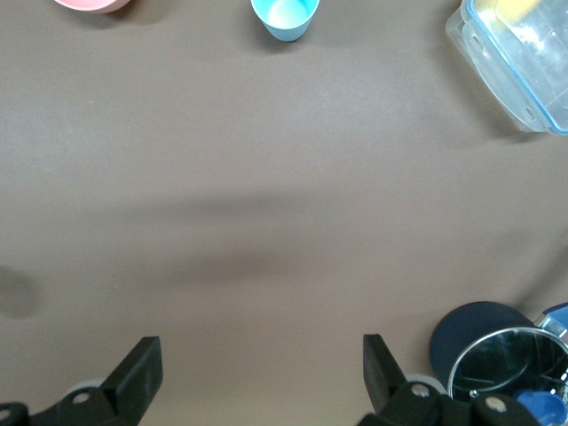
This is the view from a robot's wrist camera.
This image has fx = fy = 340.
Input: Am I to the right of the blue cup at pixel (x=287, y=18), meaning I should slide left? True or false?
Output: false
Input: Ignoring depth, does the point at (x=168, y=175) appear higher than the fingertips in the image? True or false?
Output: true
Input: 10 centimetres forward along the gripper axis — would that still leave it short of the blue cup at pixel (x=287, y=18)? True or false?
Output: true
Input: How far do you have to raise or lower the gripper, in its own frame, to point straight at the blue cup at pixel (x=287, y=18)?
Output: 28.1 centimetres up
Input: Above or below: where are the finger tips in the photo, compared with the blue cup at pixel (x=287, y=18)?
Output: below
